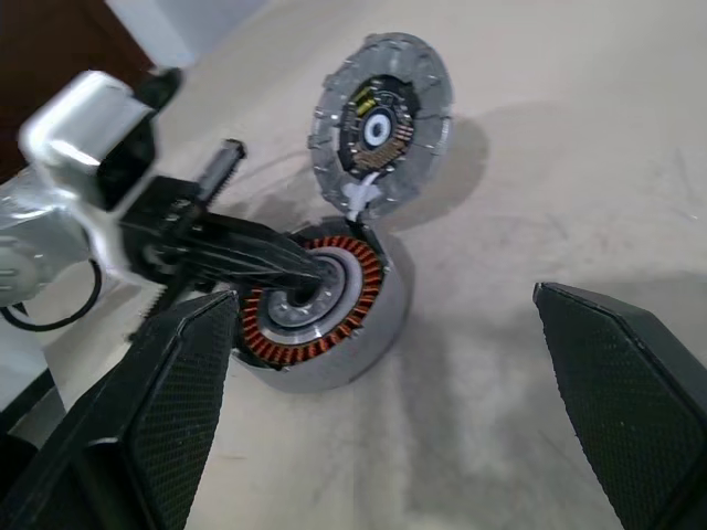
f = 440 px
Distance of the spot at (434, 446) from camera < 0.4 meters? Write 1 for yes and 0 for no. 1
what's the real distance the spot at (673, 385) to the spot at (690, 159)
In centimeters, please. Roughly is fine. About 18 centimeters apart.
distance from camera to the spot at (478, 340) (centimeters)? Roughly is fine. Looks like 19 centimeters.
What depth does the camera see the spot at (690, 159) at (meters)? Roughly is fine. 0.20 meters or so.
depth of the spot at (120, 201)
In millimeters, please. Estimated at 204 millimeters.
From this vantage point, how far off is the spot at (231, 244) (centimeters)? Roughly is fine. 21 centimeters.
